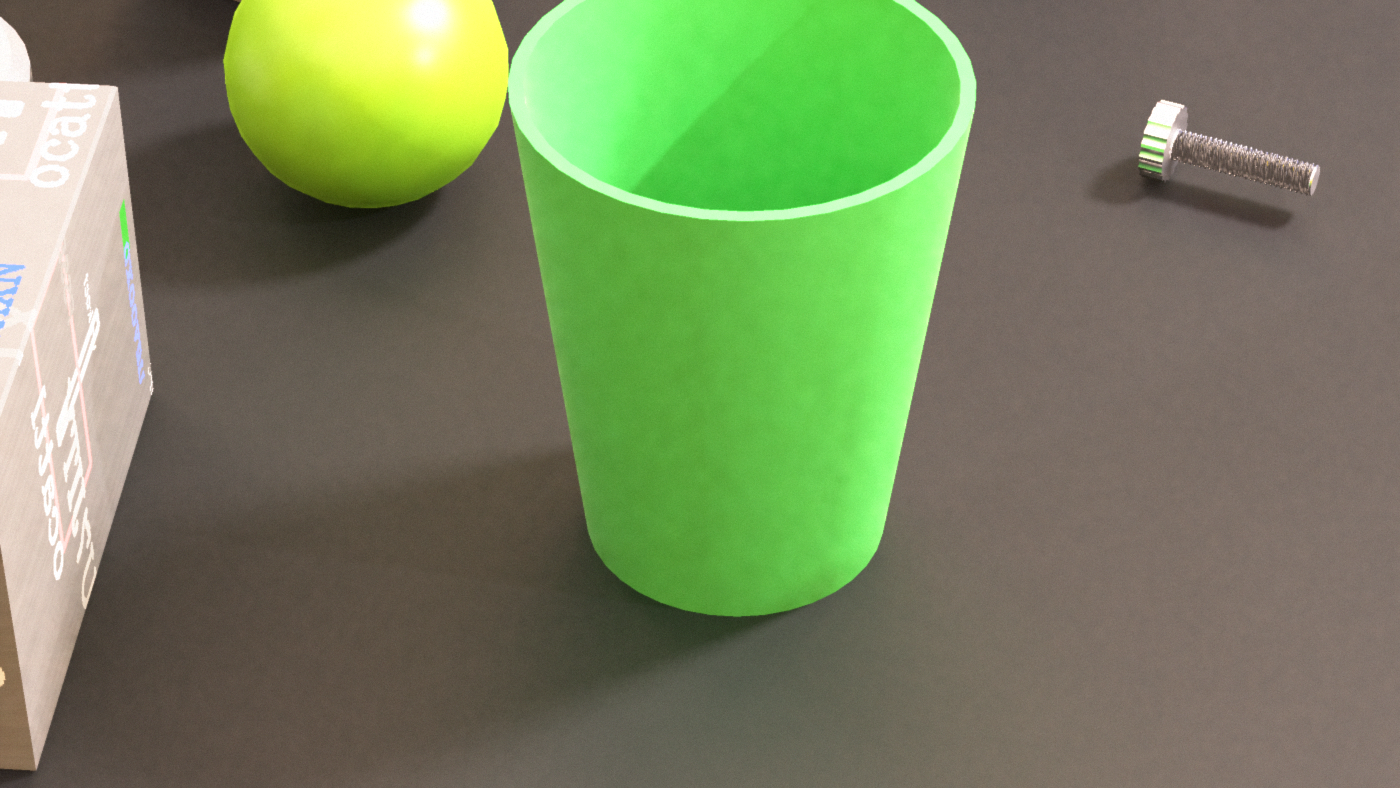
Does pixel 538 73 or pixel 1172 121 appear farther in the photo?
pixel 1172 121

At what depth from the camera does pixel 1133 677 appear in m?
0.730

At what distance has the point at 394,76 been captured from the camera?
2.671ft

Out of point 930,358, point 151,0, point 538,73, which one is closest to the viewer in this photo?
point 538,73

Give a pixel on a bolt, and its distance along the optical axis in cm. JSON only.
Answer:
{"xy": [1214, 154], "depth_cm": 85.5}

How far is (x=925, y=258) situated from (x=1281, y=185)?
184mm

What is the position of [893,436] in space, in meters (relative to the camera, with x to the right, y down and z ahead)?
(0.040, 0.009, 0.731)

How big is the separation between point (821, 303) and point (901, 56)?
0.069 meters

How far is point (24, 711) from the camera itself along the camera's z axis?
696 millimetres

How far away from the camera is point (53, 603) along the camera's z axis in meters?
0.714

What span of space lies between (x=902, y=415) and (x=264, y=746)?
0.147 meters

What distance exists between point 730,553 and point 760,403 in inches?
1.76

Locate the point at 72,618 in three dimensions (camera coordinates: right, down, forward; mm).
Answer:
(-129, 46, 732)

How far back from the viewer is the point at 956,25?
3.013 feet

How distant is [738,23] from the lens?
0.738 m

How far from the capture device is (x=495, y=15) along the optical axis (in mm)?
841

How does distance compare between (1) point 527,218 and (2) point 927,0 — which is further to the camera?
(2) point 927,0

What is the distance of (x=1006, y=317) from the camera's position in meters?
0.823
